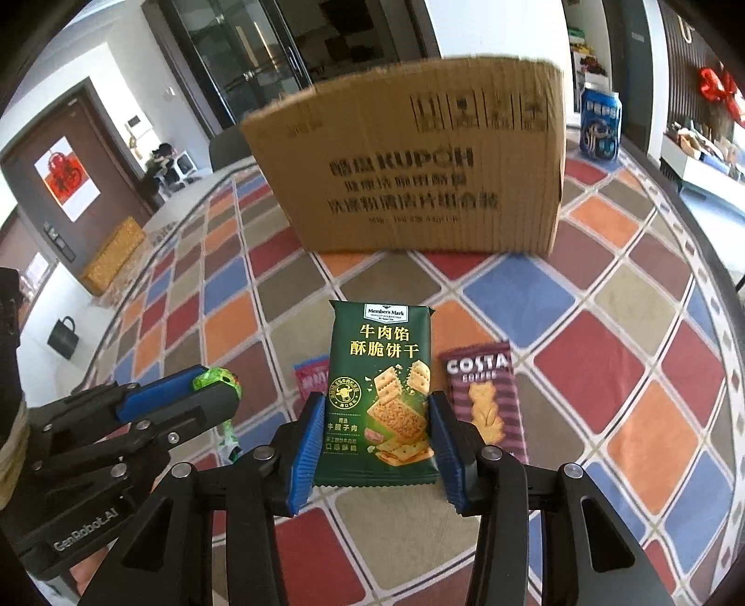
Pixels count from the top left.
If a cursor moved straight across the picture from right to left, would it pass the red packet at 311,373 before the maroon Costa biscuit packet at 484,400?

no

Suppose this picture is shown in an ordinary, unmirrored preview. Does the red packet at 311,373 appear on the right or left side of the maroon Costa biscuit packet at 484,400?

left

